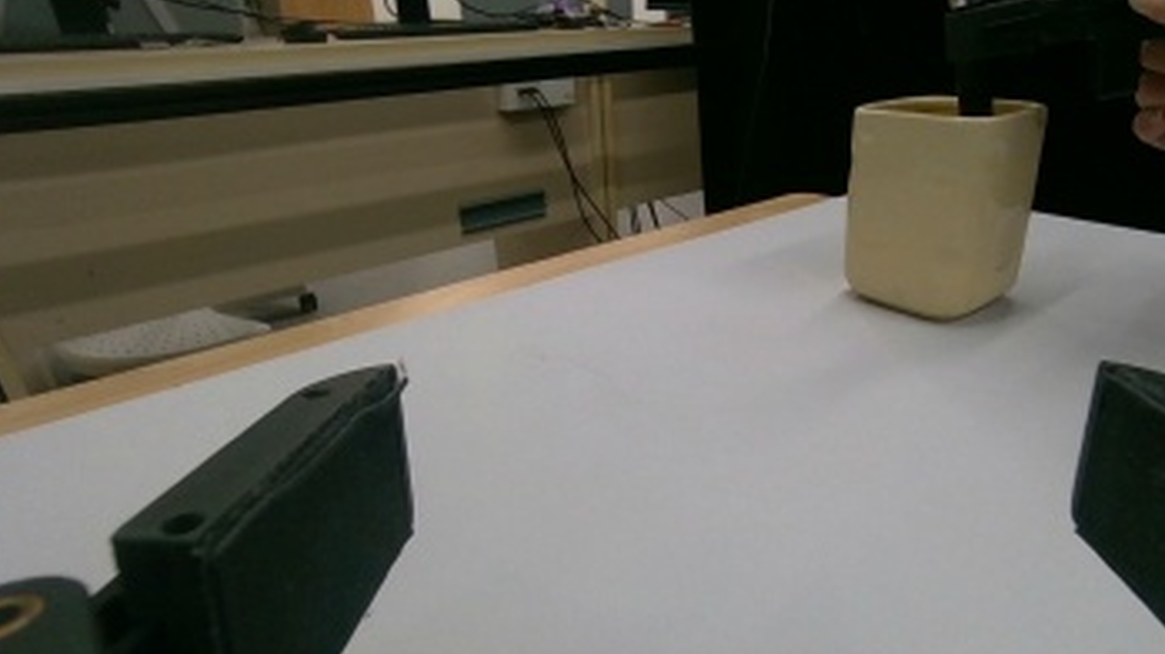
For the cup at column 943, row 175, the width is 0.096m.
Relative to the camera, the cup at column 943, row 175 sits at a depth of 0.365m.
